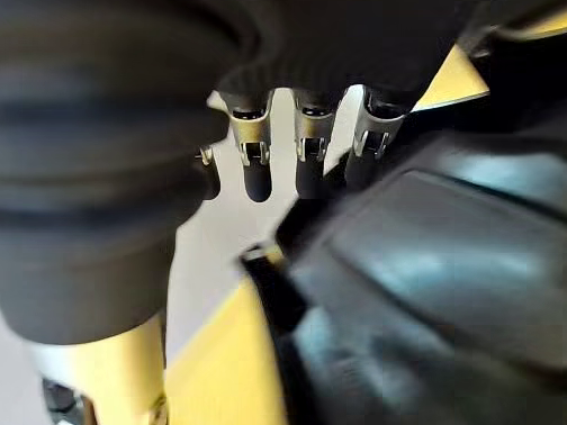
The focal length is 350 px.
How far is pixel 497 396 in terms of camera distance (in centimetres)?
13.8

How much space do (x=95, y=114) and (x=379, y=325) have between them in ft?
0.597

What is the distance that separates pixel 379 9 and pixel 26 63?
0.176ft

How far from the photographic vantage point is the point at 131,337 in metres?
0.067

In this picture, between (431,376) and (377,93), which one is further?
(431,376)

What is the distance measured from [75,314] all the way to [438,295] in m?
0.174

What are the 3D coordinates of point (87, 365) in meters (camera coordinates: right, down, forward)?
(-0.037, 0.029, 0.065)

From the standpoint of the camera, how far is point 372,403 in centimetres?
16.5

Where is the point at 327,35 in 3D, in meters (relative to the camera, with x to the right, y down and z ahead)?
(0.008, -0.032, 0.069)

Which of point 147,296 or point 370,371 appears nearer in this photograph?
point 147,296

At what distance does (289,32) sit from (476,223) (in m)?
0.178

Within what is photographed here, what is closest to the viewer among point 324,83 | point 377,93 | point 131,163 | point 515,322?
point 131,163

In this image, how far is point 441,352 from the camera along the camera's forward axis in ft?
0.537

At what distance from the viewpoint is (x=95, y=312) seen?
6.1 cm

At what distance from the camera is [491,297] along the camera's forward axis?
0.167 metres

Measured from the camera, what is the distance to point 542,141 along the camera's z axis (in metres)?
0.213

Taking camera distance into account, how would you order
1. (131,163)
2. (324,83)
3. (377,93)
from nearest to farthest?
(131,163) < (324,83) < (377,93)

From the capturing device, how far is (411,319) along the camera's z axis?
0.185 metres

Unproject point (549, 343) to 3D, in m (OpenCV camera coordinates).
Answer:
(0.110, 0.054, 0.139)

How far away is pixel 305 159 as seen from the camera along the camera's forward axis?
0.170m

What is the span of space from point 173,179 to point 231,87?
1.15 inches

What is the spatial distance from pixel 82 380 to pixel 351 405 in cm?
14.3

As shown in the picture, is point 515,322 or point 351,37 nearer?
point 351,37
